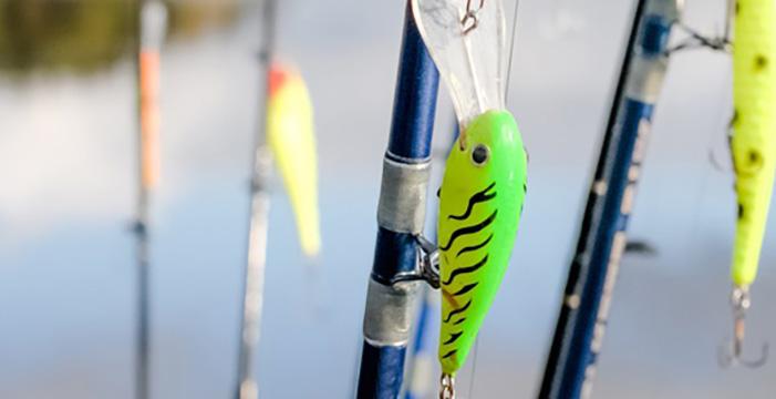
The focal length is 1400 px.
Query: Which would the camera see as farther away: the yellow fishing lure seen at column 296, row 151 or the green fishing lure seen at column 478, row 226?
Result: the yellow fishing lure
Query: How long would a straight line from the yellow fishing lure seen at column 296, row 151 to the metal hook hanger seen at column 738, row 335 be?
Result: 23 cm
Query: How far is the metal hook hanger seen at column 738, row 335 from me, looking through this camera?
Result: 48 cm
Query: how far is the green fishing lure seen at column 478, row 226 from point column 691, row 231 in real life
Result: 38 cm
Query: depth from camera for point column 749, row 89
Result: 41 cm
Query: What's the range from the camera to point column 673, row 279?
Result: 70 cm
Query: From this vantage point, how far off is point column 595, row 303?
Result: 49 cm
Query: Work out how far point column 691, row 231 is from the camera's viewpoint.
Result: 69 cm
